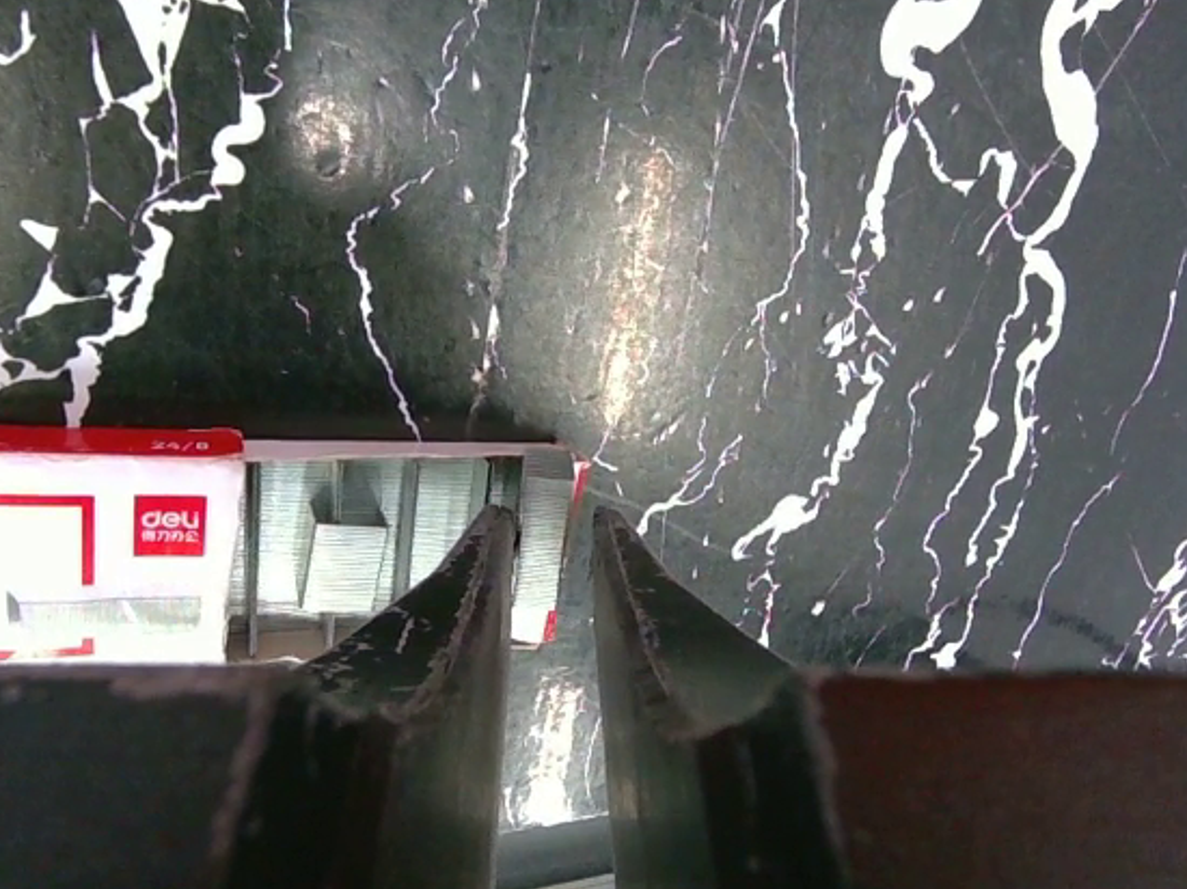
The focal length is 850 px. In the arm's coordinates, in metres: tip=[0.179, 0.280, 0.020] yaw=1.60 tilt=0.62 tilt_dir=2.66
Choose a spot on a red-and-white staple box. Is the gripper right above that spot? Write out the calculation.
Red-and-white staple box: pixel (42, 546)
Going straight down, the gripper lands at: (545, 522)
Offset right in the picture ≈ -0.079 m
Offset up in the picture ≈ 0.012 m (as if seen from straight overhead; perspective puts the point's pixel below the landing spot)
Picture right, in the arm's axes = (cos(yaw), sin(yaw)) = (cos(1.60), sin(1.60)) = (-0.029, 1.000)
Picture up, in the arm's axes = (-sin(yaw), cos(yaw)) = (-1.000, -0.029)
Move = offset right × picture right + offset up × picture up = -0.079 × (-0.029, 1.000) + 0.012 × (-1.000, -0.029) = (-0.010, -0.079) m
New position = tip + move = (0.179, 0.280) + (-0.010, -0.079) = (0.169, 0.201) m
Distance to move = √((-0.010)² + (-0.079)²) = 0.080 m
Lined up (within 0.02 m)? 0.080 ≥ 0.02, so no
